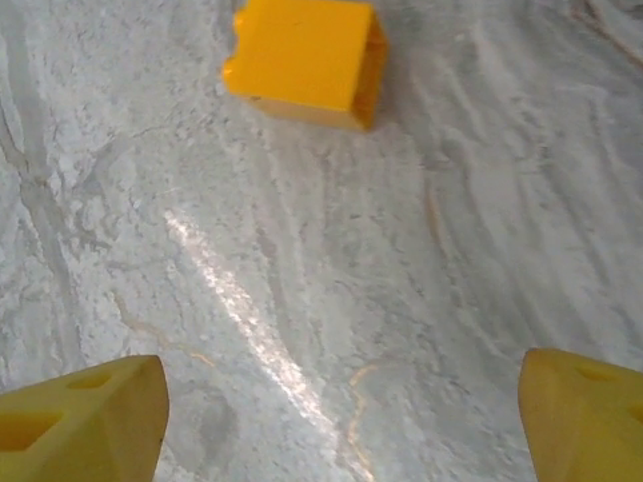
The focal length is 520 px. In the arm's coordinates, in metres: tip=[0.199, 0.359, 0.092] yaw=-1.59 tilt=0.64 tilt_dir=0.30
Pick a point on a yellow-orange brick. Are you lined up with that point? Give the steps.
Yellow-orange brick: pixel (306, 59)
Where the gripper would land, going straight down: (397, 328)
Gap right in the image: about -0.018 m
Gap up in the image: about 0.078 m
Image right, in the arm's axes = (cos(yaw), sin(yaw)) = (cos(-1.59), sin(-1.59)) = (-0.019, -1.000)
Image up, in the arm's axes = (-sin(yaw), cos(yaw)) = (1.000, -0.019)
Move = gap right * image right + gap up * image up = -0.018 * (-0.019, -1.000) + 0.078 * (1.000, -0.019) = (0.078, 0.017) m
New position = tip + move = (0.199, 0.359) + (0.078, 0.017) = (0.277, 0.376) m
Distance to move = sqrt(0.078^2 + 0.017^2) = 0.080 m
Lined up (within 0.02 m)? 0.080 >= 0.02, so no
